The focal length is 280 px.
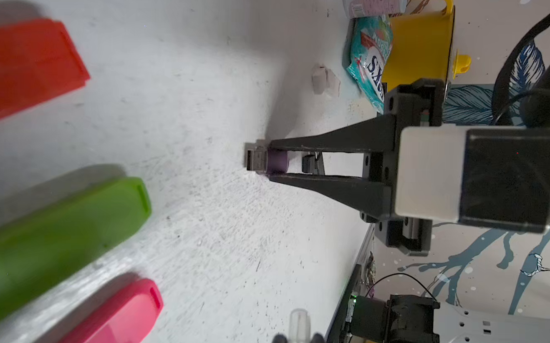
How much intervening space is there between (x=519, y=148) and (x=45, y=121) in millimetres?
138

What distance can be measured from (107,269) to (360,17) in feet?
1.22

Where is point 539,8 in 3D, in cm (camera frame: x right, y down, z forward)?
(46.7, -26.9, 47.3)

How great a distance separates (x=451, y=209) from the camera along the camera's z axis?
0.09m

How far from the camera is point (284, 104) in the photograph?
0.692 ft

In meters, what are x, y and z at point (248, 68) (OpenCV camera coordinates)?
(-0.014, -0.055, 0.167)

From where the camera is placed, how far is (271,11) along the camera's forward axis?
184 mm

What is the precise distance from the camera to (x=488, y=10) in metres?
0.51

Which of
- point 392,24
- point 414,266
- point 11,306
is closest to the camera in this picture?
point 11,306

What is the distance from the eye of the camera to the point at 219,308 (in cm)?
16.0

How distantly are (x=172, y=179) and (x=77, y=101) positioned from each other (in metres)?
0.04

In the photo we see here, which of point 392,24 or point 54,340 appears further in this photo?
point 392,24

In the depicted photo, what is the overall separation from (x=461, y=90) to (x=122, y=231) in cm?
66.2

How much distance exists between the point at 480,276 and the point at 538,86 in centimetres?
66.5

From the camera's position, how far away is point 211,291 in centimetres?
15.3

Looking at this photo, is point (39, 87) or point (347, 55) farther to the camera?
point (347, 55)

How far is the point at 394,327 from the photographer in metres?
0.41

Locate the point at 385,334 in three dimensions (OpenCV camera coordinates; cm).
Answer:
(17.8, 24.5, 42.4)

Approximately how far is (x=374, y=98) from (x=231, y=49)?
28.7cm

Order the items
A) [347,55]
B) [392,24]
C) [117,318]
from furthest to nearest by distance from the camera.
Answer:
[392,24] → [347,55] → [117,318]

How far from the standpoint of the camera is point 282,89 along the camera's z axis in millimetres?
206

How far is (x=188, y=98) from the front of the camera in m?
0.13
